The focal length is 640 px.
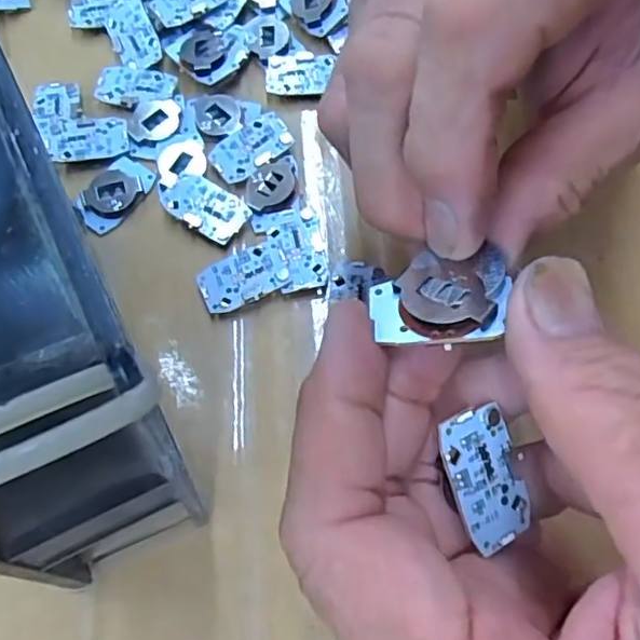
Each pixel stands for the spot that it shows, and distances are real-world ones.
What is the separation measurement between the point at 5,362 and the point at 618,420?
0.098 metres

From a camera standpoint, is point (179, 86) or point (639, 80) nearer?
point (639, 80)

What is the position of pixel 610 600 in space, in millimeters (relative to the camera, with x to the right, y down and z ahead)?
(47, 45, 107)

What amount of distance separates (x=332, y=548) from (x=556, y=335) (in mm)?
57

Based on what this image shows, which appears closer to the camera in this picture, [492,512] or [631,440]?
[631,440]

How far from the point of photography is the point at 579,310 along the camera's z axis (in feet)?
0.409

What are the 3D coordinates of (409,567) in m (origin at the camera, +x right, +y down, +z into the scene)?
(0.014, 0.040, 0.106)

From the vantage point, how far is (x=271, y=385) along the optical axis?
0.668 feet

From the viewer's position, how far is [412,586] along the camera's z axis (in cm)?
10.3

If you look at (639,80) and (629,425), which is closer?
(629,425)

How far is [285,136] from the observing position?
22.8cm

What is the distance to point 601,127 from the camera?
0.147m

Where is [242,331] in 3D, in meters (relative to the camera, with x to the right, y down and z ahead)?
(-0.026, 0.004, 0.210)

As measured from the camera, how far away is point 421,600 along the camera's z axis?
10.2 centimetres

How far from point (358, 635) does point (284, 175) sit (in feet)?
0.517

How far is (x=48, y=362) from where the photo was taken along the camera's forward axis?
96 mm

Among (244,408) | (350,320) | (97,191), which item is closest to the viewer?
(350,320)

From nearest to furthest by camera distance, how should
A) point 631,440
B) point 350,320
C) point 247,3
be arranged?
point 631,440
point 350,320
point 247,3

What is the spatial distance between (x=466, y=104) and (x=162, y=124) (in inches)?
5.93

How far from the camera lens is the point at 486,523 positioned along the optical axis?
0.138 meters

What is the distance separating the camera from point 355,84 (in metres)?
0.128

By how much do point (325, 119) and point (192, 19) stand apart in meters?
0.129

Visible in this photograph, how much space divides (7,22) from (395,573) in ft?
0.878
